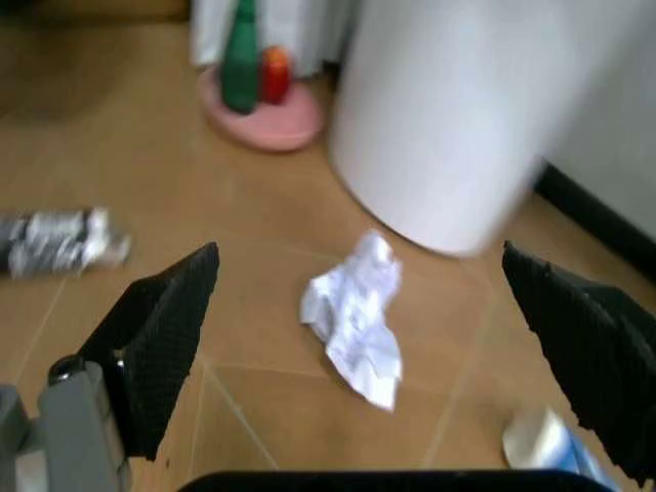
| pixel (x=607, y=297) camera depth | 8 cm. |
| pixel (x=275, y=390)-pixel (x=501, y=195) closer to camera | Pixel (x=275, y=390). |
| farther object (pixel (x=350, y=273) | pixel (x=496, y=202)) | Pixel (x=496, y=202). |
| lens-to-pixel (x=302, y=424) distance | 31 cm. |
| pixel (x=423, y=30) distance from lens | 42 cm. |
